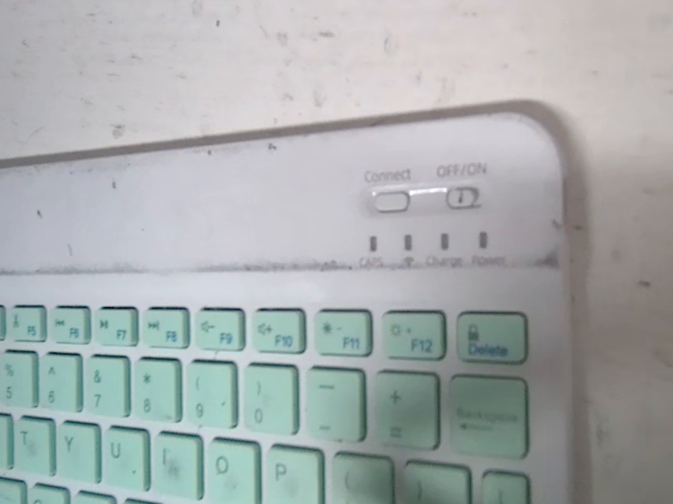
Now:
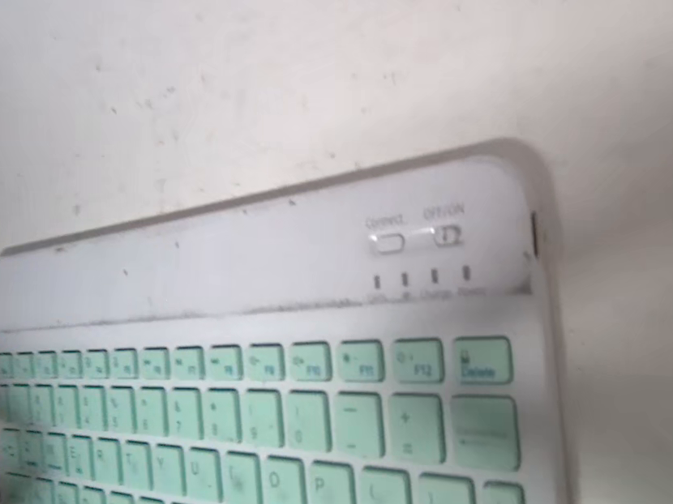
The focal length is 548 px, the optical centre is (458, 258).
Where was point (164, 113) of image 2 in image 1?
[307, 65]
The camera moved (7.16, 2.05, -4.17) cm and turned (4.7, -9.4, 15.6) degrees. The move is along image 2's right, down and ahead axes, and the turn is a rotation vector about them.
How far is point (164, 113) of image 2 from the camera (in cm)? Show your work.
In image 1: (307, 65)
Lens distortion: small, but non-square pixels can throw off triangulation
Estimated depth ≈ 17.4 cm
